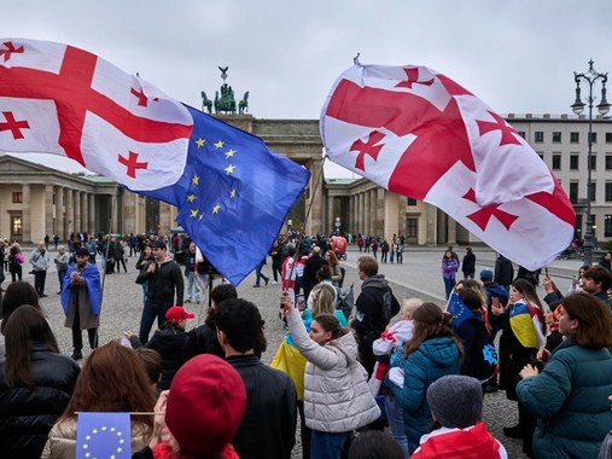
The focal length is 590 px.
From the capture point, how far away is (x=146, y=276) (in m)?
9.28

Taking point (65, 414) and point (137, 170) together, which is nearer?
point (65, 414)

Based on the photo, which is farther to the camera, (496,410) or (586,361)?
(496,410)

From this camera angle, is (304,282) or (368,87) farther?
(304,282)

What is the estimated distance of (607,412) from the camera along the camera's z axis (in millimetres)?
3619

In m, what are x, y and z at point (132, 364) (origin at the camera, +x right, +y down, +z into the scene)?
(-0.80, 0.62, 2.66)

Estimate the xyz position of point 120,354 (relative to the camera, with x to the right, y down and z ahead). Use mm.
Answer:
(-855, 574, 2665)

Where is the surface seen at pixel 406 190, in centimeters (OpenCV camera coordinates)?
(90, -35, 531)

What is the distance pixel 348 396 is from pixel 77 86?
11.5ft

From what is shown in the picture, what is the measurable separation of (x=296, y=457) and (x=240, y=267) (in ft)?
6.24

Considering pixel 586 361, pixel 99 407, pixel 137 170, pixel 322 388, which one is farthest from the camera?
pixel 137 170

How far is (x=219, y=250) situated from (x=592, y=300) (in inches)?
119

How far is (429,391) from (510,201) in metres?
2.61

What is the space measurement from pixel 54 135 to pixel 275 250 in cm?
1843

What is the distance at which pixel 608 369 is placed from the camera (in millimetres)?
3637

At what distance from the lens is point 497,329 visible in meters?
7.55

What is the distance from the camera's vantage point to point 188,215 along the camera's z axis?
5.54 meters

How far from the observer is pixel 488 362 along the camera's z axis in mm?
5317

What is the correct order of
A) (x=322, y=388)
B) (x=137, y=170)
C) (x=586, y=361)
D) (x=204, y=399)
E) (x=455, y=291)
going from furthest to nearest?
(x=455, y=291) → (x=137, y=170) → (x=322, y=388) → (x=586, y=361) → (x=204, y=399)

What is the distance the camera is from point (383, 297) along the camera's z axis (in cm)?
657

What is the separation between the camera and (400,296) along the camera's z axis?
18793 mm

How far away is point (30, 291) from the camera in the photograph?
14.3ft

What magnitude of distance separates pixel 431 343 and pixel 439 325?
0.17 meters
